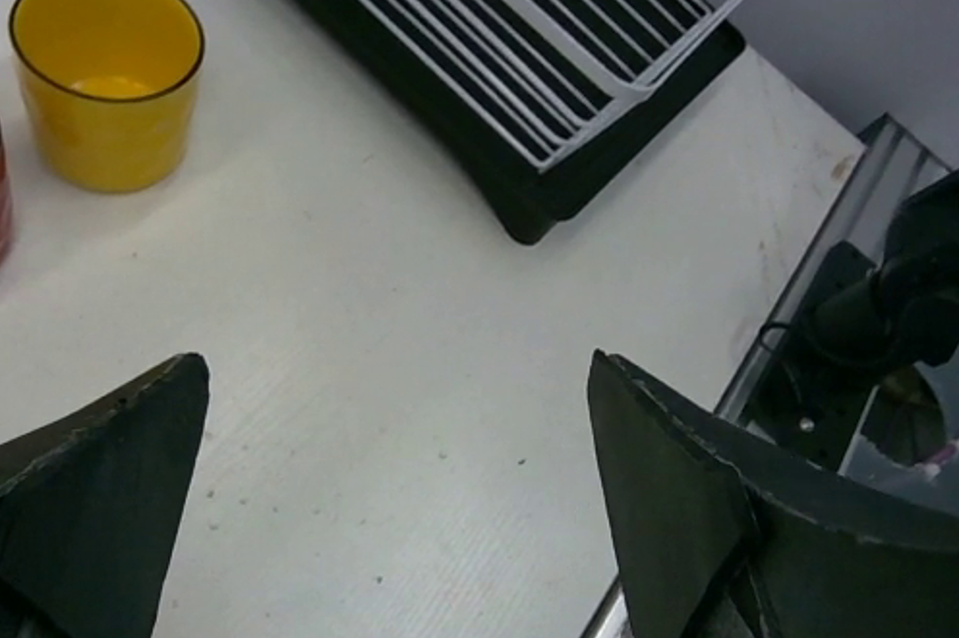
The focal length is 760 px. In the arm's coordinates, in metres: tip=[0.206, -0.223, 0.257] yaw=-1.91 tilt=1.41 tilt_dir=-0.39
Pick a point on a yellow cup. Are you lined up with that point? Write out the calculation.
Yellow cup: pixel (107, 70)
Going straight down, the gripper lands at: (241, 600)
Error right in the image ≈ -0.114 m
Error up in the image ≈ 0.267 m
Image right, in the arm's axes = (cos(yaw), sin(yaw)) = (cos(-1.91), sin(-1.91)) = (-0.333, -0.943)
Image up, in the arm's axes = (-sin(yaw), cos(yaw)) = (0.943, -0.333)
Move = error right × image right + error up × image up = -0.114 × (-0.333, -0.943) + 0.267 × (0.943, -0.333) = (0.290, 0.019) m
Target = tip + move = (0.206, -0.223) + (0.290, 0.019) = (0.496, -0.204) m
Distance to move = √(0.290² + 0.019²) = 0.291 m
Lined up (within 0.02 m)? 0.291 ≥ 0.02, so no
